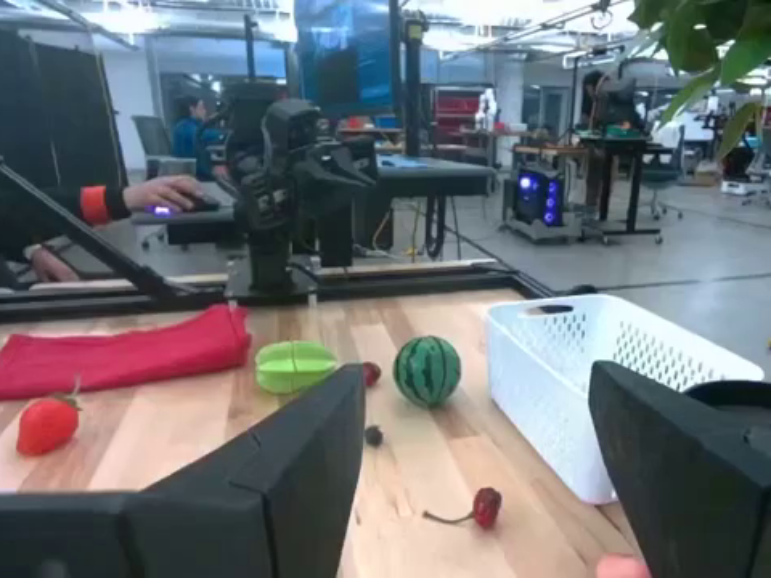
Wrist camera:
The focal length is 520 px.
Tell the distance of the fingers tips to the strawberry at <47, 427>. Approximately 43.0 cm
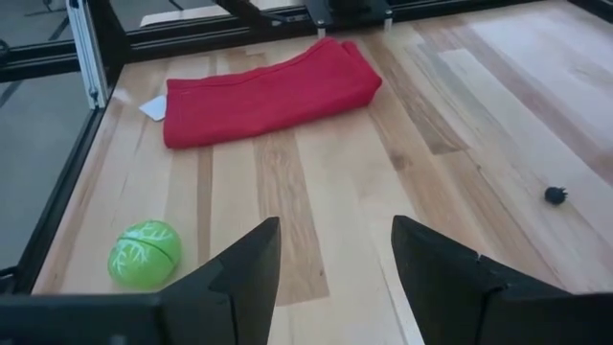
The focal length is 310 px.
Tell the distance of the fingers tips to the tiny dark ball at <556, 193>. Approximately 24.9 cm
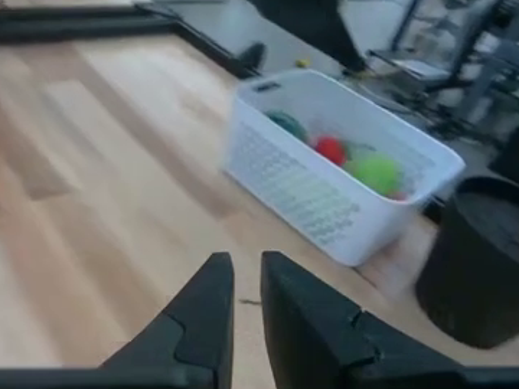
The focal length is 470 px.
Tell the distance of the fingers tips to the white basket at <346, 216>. Approximately 29.9 cm
